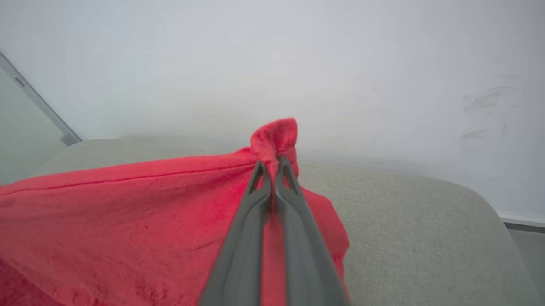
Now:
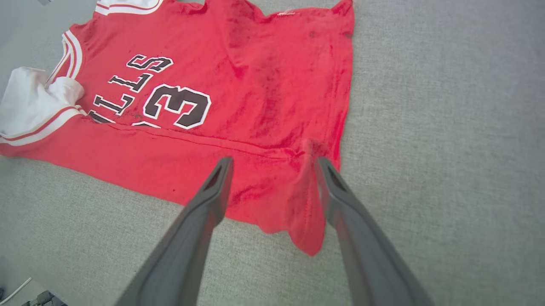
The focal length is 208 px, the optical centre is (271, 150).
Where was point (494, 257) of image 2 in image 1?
out of view
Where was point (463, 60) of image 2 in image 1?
[365, 257]
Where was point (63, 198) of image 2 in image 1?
out of view
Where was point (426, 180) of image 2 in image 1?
out of view
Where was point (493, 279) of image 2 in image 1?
out of view
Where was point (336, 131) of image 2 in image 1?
out of view
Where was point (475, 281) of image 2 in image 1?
out of view
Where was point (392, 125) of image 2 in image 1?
out of view
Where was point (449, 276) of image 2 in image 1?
out of view
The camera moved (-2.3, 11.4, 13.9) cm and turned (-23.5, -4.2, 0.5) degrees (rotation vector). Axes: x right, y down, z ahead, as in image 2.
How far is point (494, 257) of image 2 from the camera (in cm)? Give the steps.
In image 1: out of view, so can't triangulate
Estimated depth: about 13.6 cm
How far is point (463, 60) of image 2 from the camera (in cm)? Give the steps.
In image 1: (365, 257)
Lens distortion: too large to triangulate
Estimated depth: about 19.4 cm
